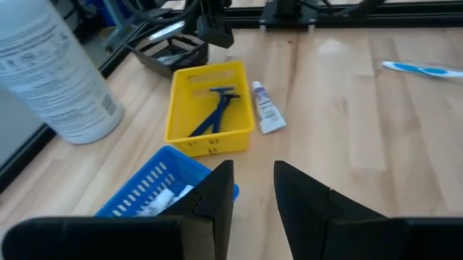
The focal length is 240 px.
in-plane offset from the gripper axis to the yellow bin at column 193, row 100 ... left 8.1 centimeters and down 3.3 centimeters
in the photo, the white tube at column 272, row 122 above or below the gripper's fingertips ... above
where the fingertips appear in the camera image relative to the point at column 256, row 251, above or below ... above
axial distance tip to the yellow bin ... 30.6 centimeters
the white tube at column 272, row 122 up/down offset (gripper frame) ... down 5.0 centimeters
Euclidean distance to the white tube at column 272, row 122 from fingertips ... 24.5 centimeters
